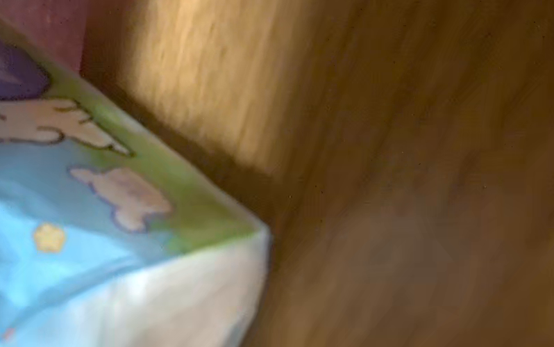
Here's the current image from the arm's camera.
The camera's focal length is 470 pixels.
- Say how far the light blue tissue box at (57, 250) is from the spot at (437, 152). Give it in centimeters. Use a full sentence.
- The straight-line distance between the light blue tissue box at (57, 250) and the spot at (437, 152) is 5.4 centimetres.
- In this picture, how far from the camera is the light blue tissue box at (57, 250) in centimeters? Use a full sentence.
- The z-distance from the camera to the light blue tissue box at (57, 250) is 6.5 centimetres.
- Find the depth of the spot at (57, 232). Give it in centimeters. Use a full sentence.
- The spot at (57, 232) sits 6.6 centimetres from the camera.
